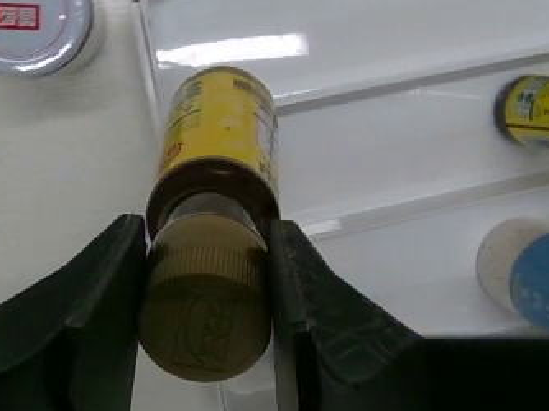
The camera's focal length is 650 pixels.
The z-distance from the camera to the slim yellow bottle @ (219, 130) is 19.3 centimeters.
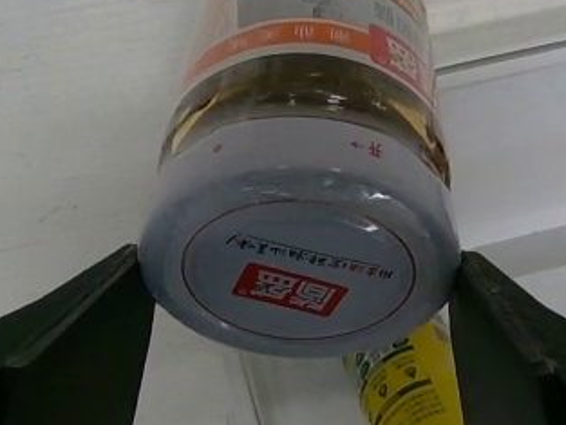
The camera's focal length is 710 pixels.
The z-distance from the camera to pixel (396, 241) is 12.4 centimeters.
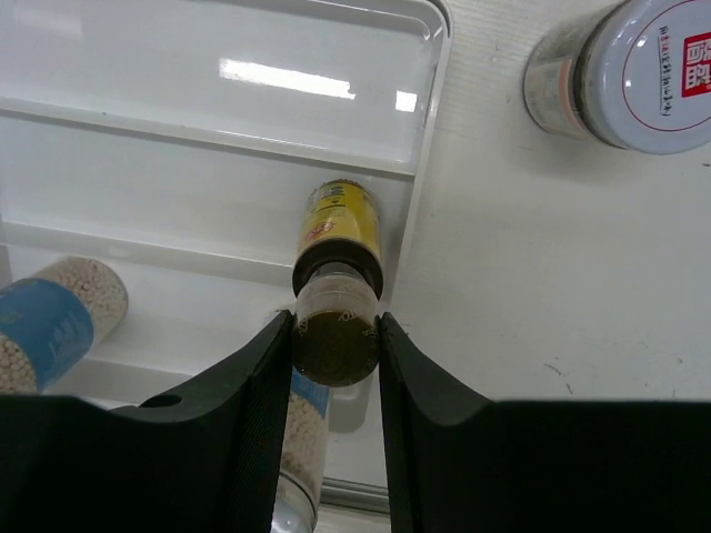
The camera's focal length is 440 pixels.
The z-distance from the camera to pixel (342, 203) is 21.7 centimeters.
